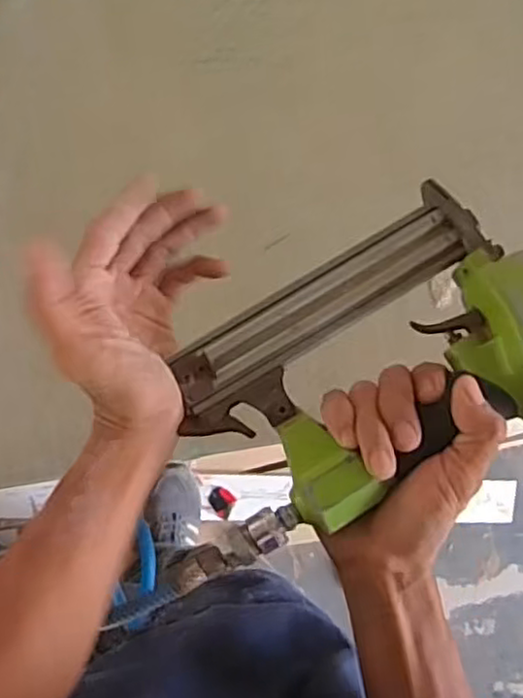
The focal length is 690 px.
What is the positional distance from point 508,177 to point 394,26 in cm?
19.1

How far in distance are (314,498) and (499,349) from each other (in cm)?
13.3

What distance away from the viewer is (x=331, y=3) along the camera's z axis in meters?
0.709

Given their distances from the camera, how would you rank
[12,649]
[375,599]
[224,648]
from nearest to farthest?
[12,649] → [375,599] → [224,648]

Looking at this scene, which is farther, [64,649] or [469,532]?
[469,532]

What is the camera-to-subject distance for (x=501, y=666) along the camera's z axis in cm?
143.7

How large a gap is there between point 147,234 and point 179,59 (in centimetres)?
33.1

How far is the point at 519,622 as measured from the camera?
4.759 feet

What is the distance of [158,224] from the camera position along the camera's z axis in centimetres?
42.8

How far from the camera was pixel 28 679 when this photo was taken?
0.342 m

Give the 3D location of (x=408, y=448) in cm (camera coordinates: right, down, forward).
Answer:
(7.9, 5.4, 37.2)

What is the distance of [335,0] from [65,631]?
63.4 cm

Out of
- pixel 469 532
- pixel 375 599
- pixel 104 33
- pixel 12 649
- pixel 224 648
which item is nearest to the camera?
pixel 12 649

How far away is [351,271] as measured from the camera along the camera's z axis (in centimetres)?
41.6

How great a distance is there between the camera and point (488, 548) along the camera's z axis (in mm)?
1472

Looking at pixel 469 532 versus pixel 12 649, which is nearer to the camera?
pixel 12 649

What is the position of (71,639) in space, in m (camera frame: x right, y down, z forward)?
(-0.101, 0.155, 0.360)

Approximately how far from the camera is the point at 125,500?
377mm

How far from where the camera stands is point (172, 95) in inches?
26.86

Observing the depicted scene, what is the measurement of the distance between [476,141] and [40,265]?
0.501 metres

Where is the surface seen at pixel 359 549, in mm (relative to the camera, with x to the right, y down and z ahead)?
(55, 114, 387)

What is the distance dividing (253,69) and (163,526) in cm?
81.6

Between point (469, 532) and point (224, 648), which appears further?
point (469, 532)
